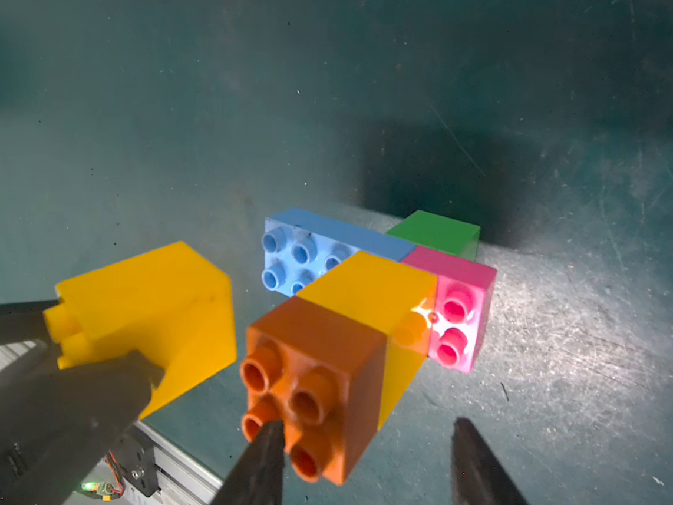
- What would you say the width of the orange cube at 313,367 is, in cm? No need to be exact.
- roughly 4cm
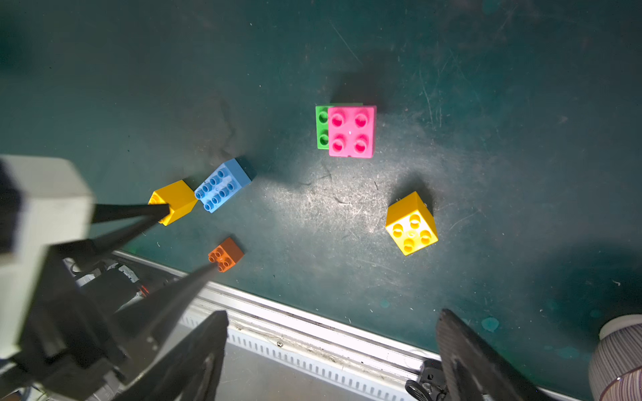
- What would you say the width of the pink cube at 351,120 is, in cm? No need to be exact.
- roughly 3cm
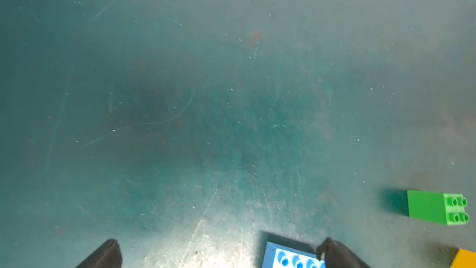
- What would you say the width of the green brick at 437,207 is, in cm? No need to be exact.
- roughly 3cm
